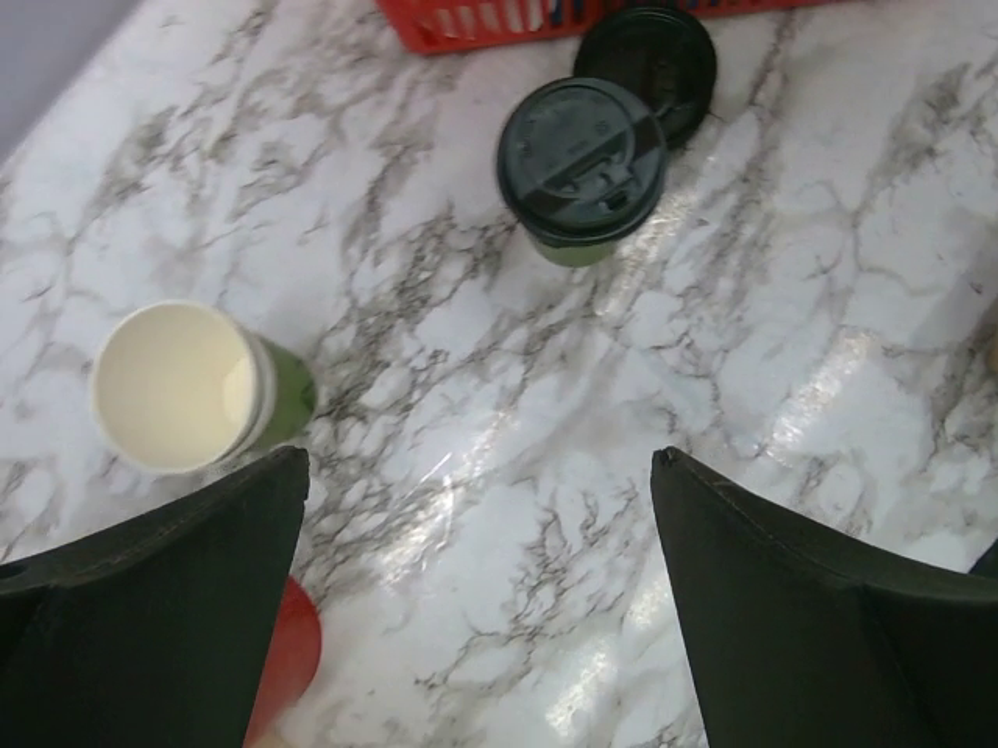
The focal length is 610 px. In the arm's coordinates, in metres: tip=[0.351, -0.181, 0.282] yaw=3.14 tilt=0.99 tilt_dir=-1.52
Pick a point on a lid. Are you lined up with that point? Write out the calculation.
Lid: pixel (580, 159)
Where the gripper would land if it went straight down: (525, 452)
Offset right in the image ≈ 0.034 m
Offset up in the image ≈ 0.147 m
Image right, in the arm's axes = (cos(yaw), sin(yaw)) = (cos(3.14), sin(3.14)) = (-1.000, 0.002)
Image up, in the arm's axes = (-sin(yaw), cos(yaw)) = (-0.002, -1.000)
Move = offset right × image right + offset up × image up = 0.034 × (-1.000, 0.002) + 0.147 × (-0.002, -1.000) = (-0.034, -0.147) m
Target = tip + move = (0.351, -0.181) + (-0.034, -0.147) = (0.317, -0.328) m
Length of the move = √((-0.034)² + (-0.147)²) = 0.151 m
Lined up (within 0.02 m)? 0.151 ≥ 0.02, so no
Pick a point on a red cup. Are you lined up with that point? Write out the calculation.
Red cup: pixel (297, 642)
Where the gripper would land if it went straight down: (525, 452)
Offset right in the image ≈ -0.144 m
Offset up in the image ≈ -0.119 m
Image right, in the arm's axes = (cos(yaw), sin(yaw)) = (cos(3.14), sin(3.14)) = (-1.000, 0.002)
Image up, in the arm's axes = (-sin(yaw), cos(yaw)) = (-0.002, -1.000)
Move = offset right × image right + offset up × image up = -0.144 × (-1.000, 0.002) + (-0.119) × (-0.002, -1.000) = (0.144, 0.119) m
Target = tip + move = (0.351, -0.181) + (0.144, 0.119) = (0.495, -0.062) m
Length of the move = √(0.144² + 0.119²) = 0.187 m
Lined up (within 0.02 m)? 0.187 ≥ 0.02, so no
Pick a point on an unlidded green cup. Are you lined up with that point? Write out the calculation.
Unlidded green cup: pixel (192, 390)
Where the gripper would land if it went straight down: (525, 452)
Offset right in the image ≈ -0.200 m
Offset up in the image ≈ 0.038 m
Image right, in the arm's axes = (cos(yaw), sin(yaw)) = (cos(3.14), sin(3.14)) = (-1.000, 0.002)
Image up, in the arm's axes = (-sin(yaw), cos(yaw)) = (-0.002, -1.000)
Move = offset right × image right + offset up × image up = -0.200 × (-1.000, 0.002) + 0.038 × (-0.002, -1.000) = (0.200, -0.038) m
Target = tip + move = (0.351, -0.181) + (0.200, -0.038) = (0.551, -0.219) m
Length of the move = √(0.200² + (-0.038)²) = 0.204 m
Lined up (within 0.02 m)? 0.204 ≥ 0.02, so no
